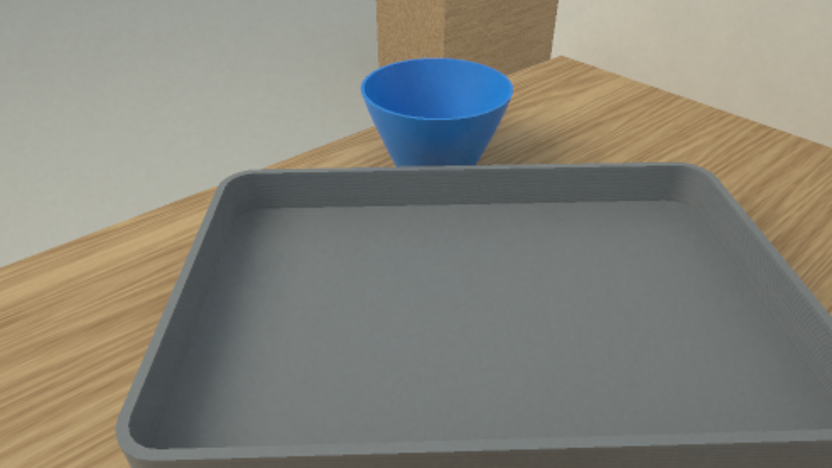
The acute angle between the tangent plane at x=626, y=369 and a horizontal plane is 0 deg.
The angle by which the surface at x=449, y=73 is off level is 73 deg.
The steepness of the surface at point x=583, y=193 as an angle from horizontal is 88 deg.
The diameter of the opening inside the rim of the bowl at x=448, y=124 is 9.4 cm.
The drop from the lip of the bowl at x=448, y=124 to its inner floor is 4.8 cm.
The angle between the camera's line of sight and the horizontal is 37 deg.
